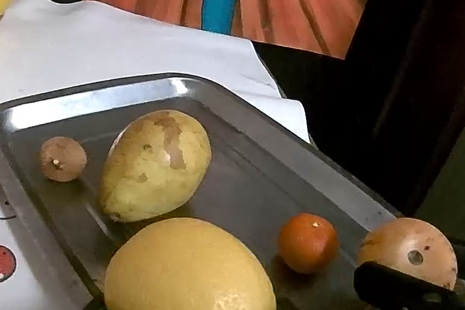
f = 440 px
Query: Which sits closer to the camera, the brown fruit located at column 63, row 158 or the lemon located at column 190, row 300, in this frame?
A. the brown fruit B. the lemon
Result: B. the lemon
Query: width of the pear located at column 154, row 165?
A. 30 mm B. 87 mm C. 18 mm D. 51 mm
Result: D. 51 mm
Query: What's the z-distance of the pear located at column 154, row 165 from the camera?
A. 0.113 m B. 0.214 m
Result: B. 0.214 m
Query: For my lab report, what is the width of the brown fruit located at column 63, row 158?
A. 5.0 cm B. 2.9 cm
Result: B. 2.9 cm
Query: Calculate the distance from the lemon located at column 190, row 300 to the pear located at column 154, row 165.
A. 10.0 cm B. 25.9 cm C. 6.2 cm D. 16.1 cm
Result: A. 10.0 cm
